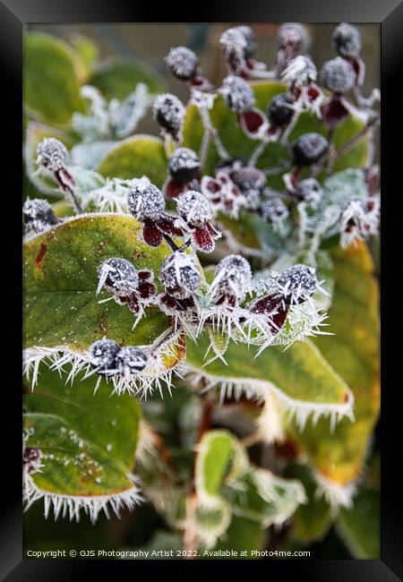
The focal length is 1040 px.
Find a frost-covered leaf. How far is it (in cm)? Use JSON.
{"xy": [352, 369], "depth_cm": 27.9}
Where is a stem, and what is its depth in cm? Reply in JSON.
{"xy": [213, 132], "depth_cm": 24.2}
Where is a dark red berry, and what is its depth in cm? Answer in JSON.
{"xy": [309, 149], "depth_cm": 24.1}
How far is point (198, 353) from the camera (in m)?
0.22
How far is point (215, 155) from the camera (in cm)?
24.8
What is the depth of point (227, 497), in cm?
28.7
